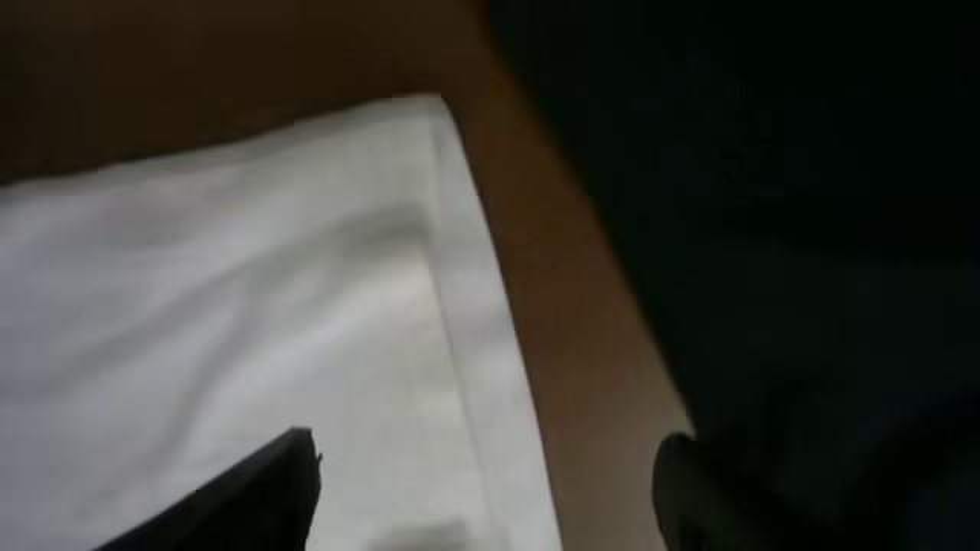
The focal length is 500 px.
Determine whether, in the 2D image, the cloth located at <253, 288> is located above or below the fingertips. In the 2D image, the cloth located at <253, 288> is above the fingertips.
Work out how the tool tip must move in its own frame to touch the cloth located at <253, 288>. Go 0.098 m to the left, 0.021 m down and 0.114 m forward.
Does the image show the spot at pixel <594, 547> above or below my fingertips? In the image, the spot at pixel <594, 547> is below the fingertips.
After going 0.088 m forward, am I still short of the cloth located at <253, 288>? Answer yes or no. Yes
